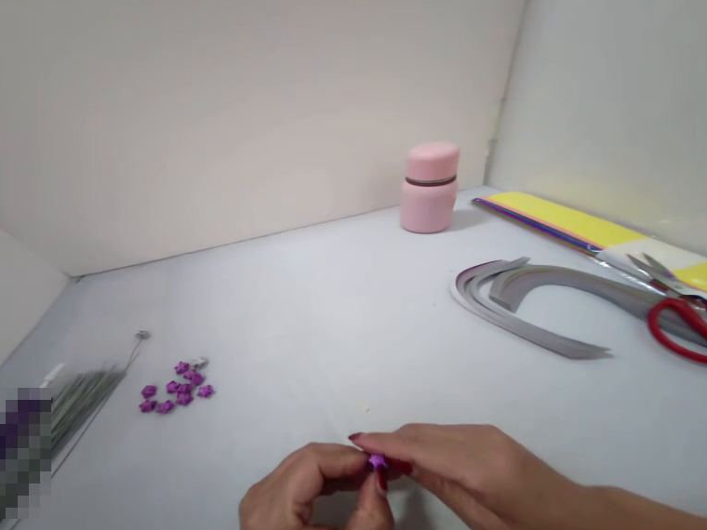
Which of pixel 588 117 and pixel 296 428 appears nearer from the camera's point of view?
pixel 296 428

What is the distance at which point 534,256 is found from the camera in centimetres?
43.0

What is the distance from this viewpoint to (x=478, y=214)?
545 millimetres

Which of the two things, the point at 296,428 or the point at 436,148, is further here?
the point at 436,148

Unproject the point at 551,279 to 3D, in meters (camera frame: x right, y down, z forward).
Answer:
(0.228, 0.021, 0.392)

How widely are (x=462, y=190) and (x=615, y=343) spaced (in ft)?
1.391

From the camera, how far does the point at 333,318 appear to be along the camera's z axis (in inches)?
13.45

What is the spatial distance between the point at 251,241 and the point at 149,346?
279mm

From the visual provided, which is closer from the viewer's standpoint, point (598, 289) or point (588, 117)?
point (598, 289)

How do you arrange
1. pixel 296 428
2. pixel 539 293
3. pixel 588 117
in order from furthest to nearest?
pixel 588 117 > pixel 539 293 > pixel 296 428

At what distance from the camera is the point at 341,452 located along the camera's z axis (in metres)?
0.183

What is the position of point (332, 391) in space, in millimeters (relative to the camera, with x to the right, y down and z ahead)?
(-23, 157, 275)

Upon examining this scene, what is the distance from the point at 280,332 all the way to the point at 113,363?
7.67 inches

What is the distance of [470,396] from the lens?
0.276 m

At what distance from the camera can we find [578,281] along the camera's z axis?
1.273 feet

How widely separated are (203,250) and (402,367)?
0.412 metres

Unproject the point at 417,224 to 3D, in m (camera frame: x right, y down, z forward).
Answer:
(0.096, -0.088, 0.489)

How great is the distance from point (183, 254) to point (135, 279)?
0.319 ft

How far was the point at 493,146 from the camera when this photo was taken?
582mm

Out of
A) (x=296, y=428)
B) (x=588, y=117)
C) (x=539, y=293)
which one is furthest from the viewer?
(x=588, y=117)

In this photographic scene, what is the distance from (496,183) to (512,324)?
41.5cm

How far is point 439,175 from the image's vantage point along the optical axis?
1.345ft

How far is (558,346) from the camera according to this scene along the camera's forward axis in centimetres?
31.3
